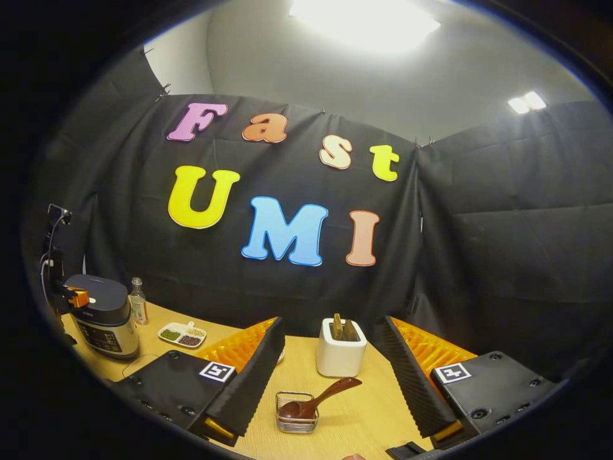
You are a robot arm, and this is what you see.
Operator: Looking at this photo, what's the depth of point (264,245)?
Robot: 89.8 centimeters
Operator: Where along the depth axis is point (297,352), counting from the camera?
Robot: 60.5 centimeters
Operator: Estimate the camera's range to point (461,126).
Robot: 146.0 centimeters
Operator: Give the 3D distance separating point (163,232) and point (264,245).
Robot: 49.3 centimeters
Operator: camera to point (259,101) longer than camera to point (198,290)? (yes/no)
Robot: yes
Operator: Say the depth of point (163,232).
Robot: 76.6 centimeters
